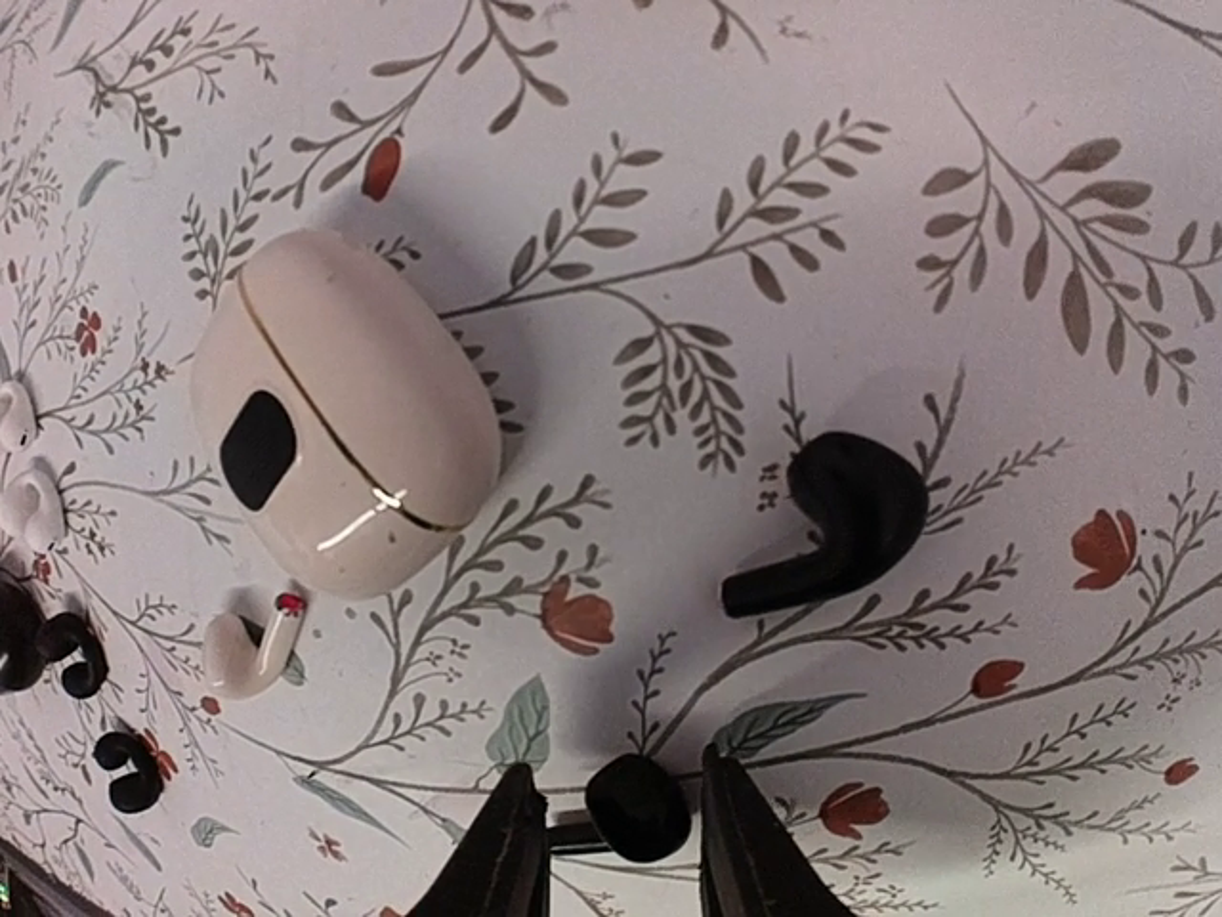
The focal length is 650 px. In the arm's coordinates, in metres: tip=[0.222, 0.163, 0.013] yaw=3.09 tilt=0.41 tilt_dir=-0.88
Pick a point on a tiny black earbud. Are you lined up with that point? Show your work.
Tiny black earbud: pixel (636, 807)
Spot straight below the gripper: (625, 781)
Error right in the picture ≈ 0.002 m
Error up in the picture ≈ -0.005 m
Picture right, in the arm's axes = (cos(yaw), sin(yaw)) = (cos(3.09), sin(3.09)) = (-0.999, 0.052)
Picture up, in the arm's axes = (-sin(yaw), cos(yaw)) = (-0.052, -0.999)
Move = error right × picture right + error up × picture up = 0.002 × (-0.999, 0.052) + (-0.005) × (-0.052, -0.999) = (-0.002, 0.005) m
Target = tip + move = (0.222, 0.163) + (-0.002, 0.005) = (0.220, 0.168) m
Distance to move = √((-0.002)² + 0.005²) = 0.005 m
Lined up (within 0.02 m)? 0.005 < 0.02, so yes
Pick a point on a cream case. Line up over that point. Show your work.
Cream case: pixel (344, 440)
Spot straight below the gripper: (625, 781)
Error right in the picture ≈ -0.031 m
Error up in the picture ≈ 0.056 m
Picture right, in the arm's axes = (cos(yaw), sin(yaw)) = (cos(3.09), sin(3.09)) = (-0.999, 0.052)
Picture up, in the arm's axes = (-sin(yaw), cos(yaw)) = (-0.052, -0.999)
Move = error right × picture right + error up × picture up = -0.031 × (-0.999, 0.052) + 0.056 × (-0.052, -0.999) = (0.028, -0.058) m
Target = tip + move = (0.222, 0.163) + (0.028, -0.058) = (0.250, 0.105) m
Distance to move = √(0.028² + (-0.058)²) = 0.064 m
Lined up already (within 0.02 m)? 0.064 ≥ 0.02, so no
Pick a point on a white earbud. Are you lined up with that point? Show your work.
White earbud: pixel (249, 648)
Spot straight below the gripper: (625, 781)
Error right in the picture ≈ -0.080 m
Error up in the picture ≈ 0.011 m
Picture right, in the arm's axes = (cos(yaw), sin(yaw)) = (cos(3.09), sin(3.09)) = (-0.999, 0.052)
Picture up, in the arm's axes = (-sin(yaw), cos(yaw)) = (-0.052, -0.999)
Move = error right × picture right + error up × picture up = -0.080 × (-0.999, 0.052) + 0.011 × (-0.052, -0.999) = (0.079, -0.015) m
Target = tip + move = (0.222, 0.163) + (0.079, -0.015) = (0.301, 0.148) m
Distance to move = √(0.079² + (-0.015)²) = 0.080 m
Lined up (within 0.02 m)? 0.080 ≥ 0.02, so no
